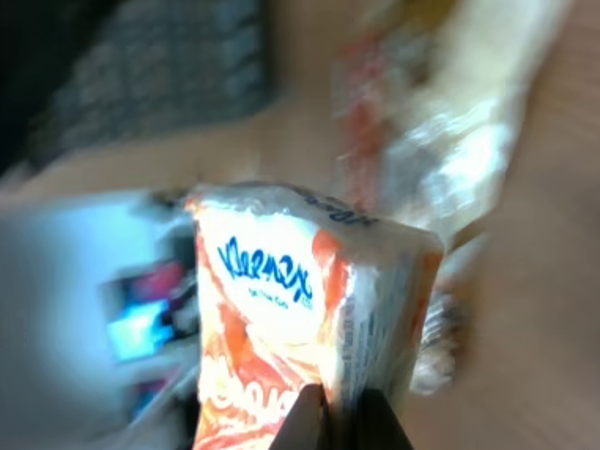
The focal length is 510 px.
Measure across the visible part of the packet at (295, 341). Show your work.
True size ≈ 4.9 cm
Opposite edges: (202, 343), (419, 340)
Size in the image = √((419 − 202)² + (343 − 340)²) = 217 px
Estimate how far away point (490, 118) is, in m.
0.21
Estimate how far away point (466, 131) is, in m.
0.22
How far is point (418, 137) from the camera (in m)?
0.24
